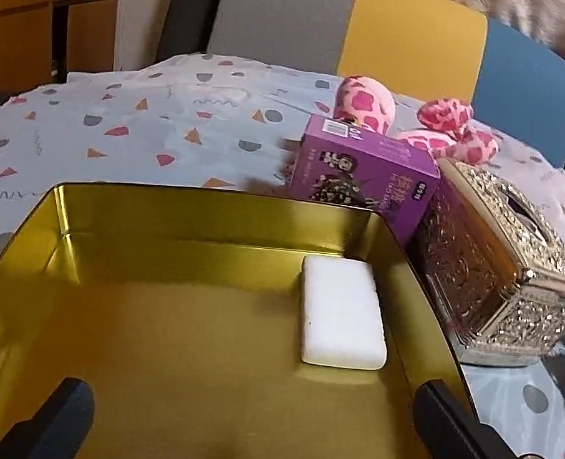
(1) Could you estimate how far the pink spotted plush at <371, 105> is from the camera?
[A] 262 mm
[B] 401 mm
Solution: [B] 401 mm
(2) Give an estimate of the distance between the gold tray at <156, 232> and the pink spotted plush at <371, 105>.
[A] 1193 mm
[B] 2539 mm
[C] 560 mm
[D] 263 mm
Solution: [D] 263 mm
(3) Tell me the distance from the viewpoint to the purple box at <365, 186>.
[A] 526 mm
[B] 188 mm
[C] 314 mm
Solution: [C] 314 mm
(4) Could you estimate how far the surface at <357, 252> is from the camera?
[A] 239 mm
[B] 336 mm
Solution: [B] 336 mm
(5) What's nearer the camera in this picture, the silver ornate tissue box at <499, 264> or the gold tray at <156, 232>?
[A] the gold tray
[B] the silver ornate tissue box
Solution: [B] the silver ornate tissue box
(6) What's the range from the camera to the white sponge at <342, 312>?
[A] 415 mm
[B] 260 mm
Solution: [B] 260 mm
(7) Is the surface at <13, 247> further back in the scene than the surface at <140, 95>?
[A] Yes
[B] No
Solution: [B] No
